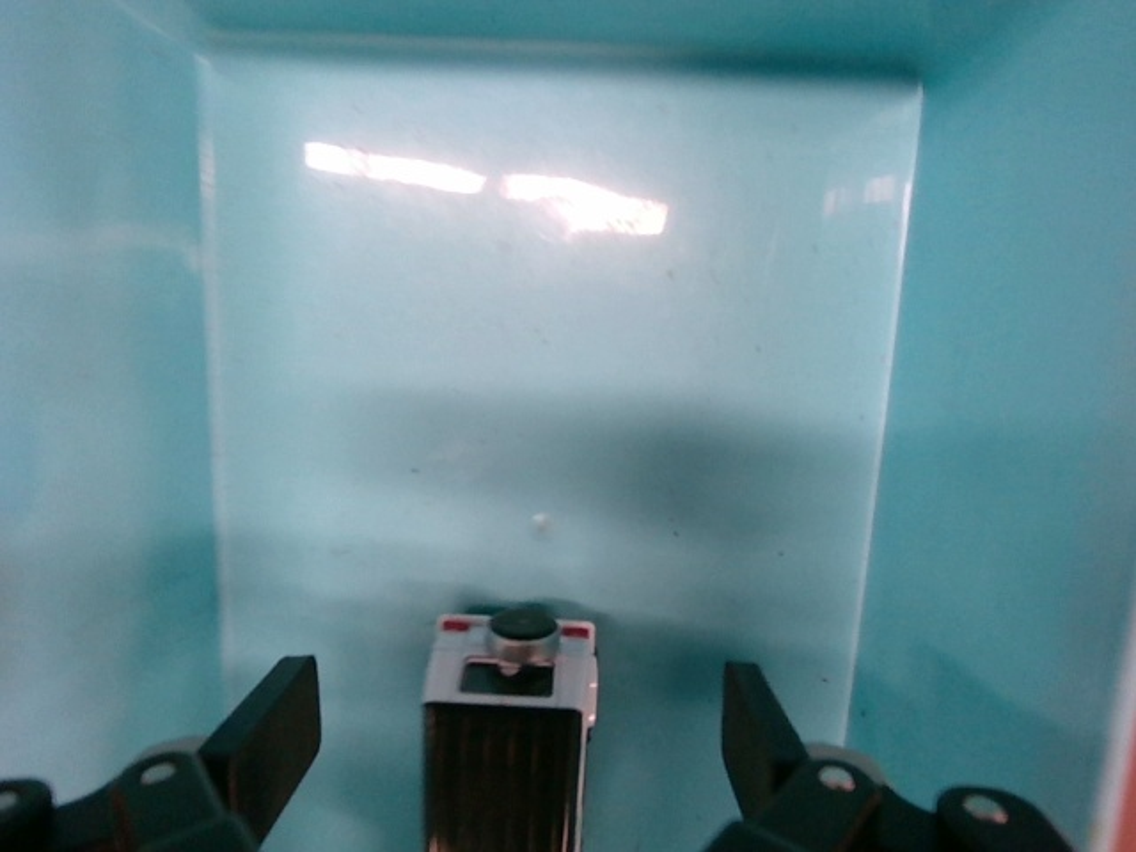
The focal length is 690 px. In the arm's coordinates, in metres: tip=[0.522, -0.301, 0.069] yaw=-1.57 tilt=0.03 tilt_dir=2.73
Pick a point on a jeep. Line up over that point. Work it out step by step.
Jeep: at (512, 732)
Going straight down, the gripper lands at: (540, 582)
Error right in the picture ≈ -0.006 m
Error up in the picture ≈ -0.024 m
Picture right, in the arm's axes = (cos(yaw), sin(yaw)) = (cos(-1.57), sin(-1.57)) = (0.001, -1.000)
Picture up, in the arm's axes = (-sin(yaw), cos(yaw)) = (1.000, 0.001)
Move = error right · picture right + error up · picture up = -0.006 · (0.001, -1.000) + (-0.024) · (1.000, 0.001) = (-0.024, 0.006) m
Target = tip + move = (0.522, -0.301) + (-0.024, 0.006) = (0.498, -0.295) m
Distance to move = √((-0.024)² + 0.006²) = 0.025 m
Lined up before the move (within 0.02 m)? 0.025 ≥ 0.02, so no
